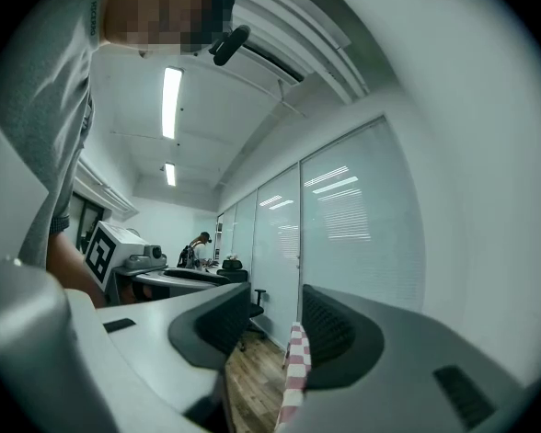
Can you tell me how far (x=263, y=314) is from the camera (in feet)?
5.75

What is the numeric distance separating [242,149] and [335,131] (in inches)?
91.23

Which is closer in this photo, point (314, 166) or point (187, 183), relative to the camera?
point (314, 166)

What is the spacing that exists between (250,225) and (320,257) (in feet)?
5.12

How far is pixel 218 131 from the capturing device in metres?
2.38

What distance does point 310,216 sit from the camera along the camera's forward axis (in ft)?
4.60

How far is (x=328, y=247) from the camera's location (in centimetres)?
116.2

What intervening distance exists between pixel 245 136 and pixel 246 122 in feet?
1.12

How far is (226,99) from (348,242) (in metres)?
2.50

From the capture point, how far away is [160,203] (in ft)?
12.18

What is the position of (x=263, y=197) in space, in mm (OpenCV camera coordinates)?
(-116, -322, 2305)

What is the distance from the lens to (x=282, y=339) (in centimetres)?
135.0

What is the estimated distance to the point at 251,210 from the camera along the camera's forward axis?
258.7 centimetres

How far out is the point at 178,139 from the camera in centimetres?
246.6

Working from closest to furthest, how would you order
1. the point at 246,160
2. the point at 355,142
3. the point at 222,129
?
the point at 355,142 → the point at 222,129 → the point at 246,160

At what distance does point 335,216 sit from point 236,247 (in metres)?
2.27

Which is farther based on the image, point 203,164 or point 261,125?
point 203,164

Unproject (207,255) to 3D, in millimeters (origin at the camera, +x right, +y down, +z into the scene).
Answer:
(-1993, 1214, 4119)

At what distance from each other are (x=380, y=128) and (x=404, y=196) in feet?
2.10

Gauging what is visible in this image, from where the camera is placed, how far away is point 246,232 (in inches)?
103.79

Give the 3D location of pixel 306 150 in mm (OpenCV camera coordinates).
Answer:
(437, -807, 1571)

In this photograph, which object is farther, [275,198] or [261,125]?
[261,125]

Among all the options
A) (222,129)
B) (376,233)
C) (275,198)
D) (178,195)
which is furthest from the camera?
(178,195)
